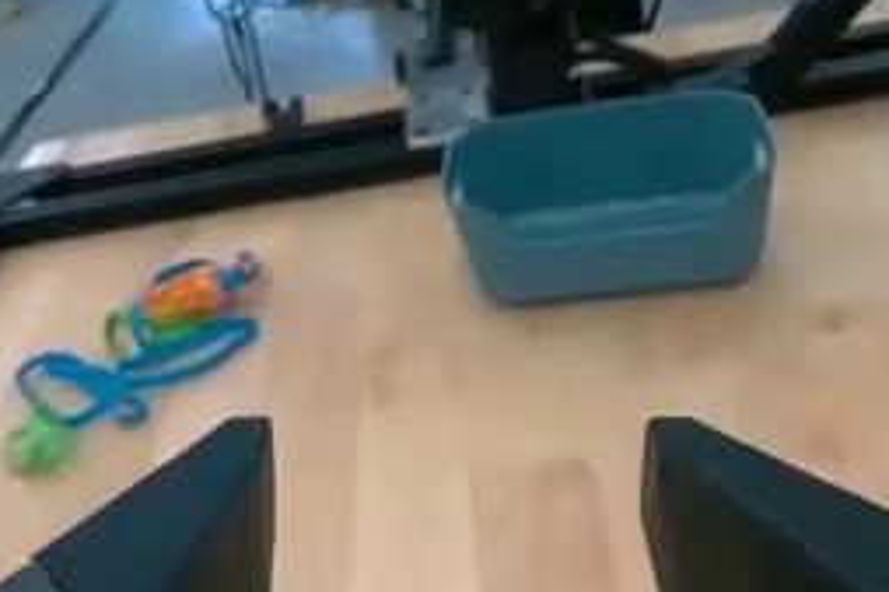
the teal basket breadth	14.2 cm
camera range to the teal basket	59.8 cm
